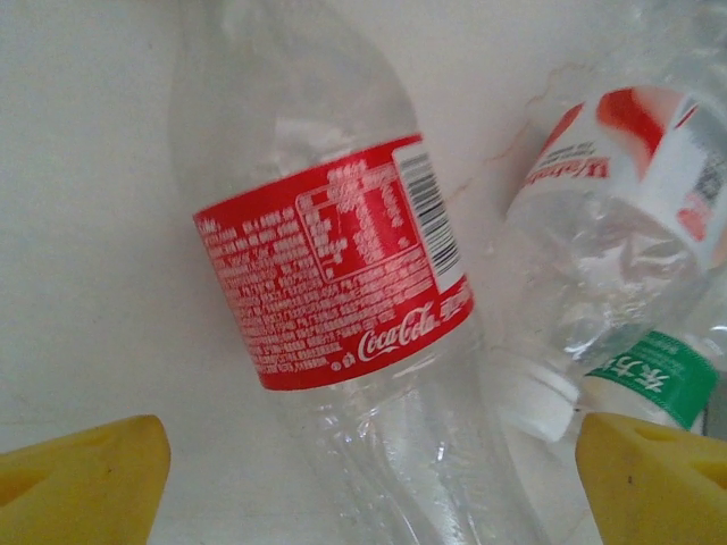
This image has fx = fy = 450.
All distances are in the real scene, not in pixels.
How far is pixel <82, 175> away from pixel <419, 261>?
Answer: Straight line: 9.6 centimetres.
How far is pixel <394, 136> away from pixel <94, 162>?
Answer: Straight line: 8.6 centimetres.
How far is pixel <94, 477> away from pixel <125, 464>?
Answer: Straight line: 0.9 centimetres.
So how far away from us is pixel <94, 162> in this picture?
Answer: The camera is 12.3 centimetres from pixel <94, 162>.
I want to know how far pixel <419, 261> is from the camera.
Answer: Roughly 9.9 centimetres.
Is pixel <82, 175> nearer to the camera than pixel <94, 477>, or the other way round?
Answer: Pixel <94, 477> is the nearer one.
